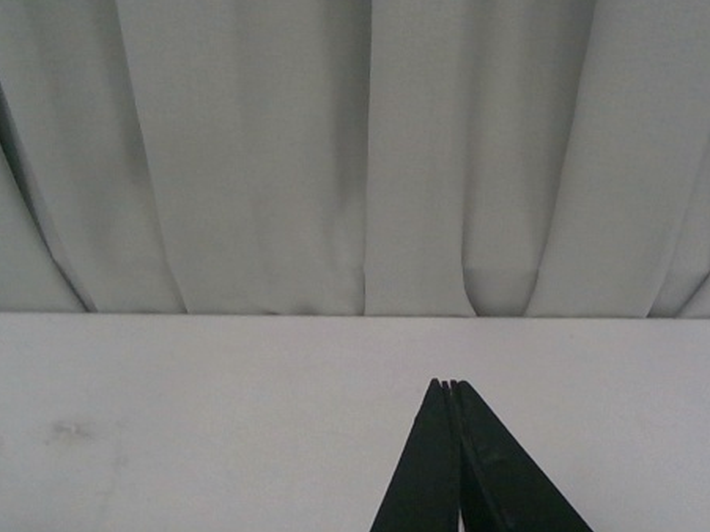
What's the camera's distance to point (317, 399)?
It's 44.5 cm away.

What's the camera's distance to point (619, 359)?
It's 47.3 cm away.

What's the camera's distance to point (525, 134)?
It's 40.6 cm away.

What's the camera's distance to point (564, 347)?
It's 48.6 cm away.

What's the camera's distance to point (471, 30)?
It's 35.9 cm away.

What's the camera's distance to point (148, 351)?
It's 49.0 cm away.

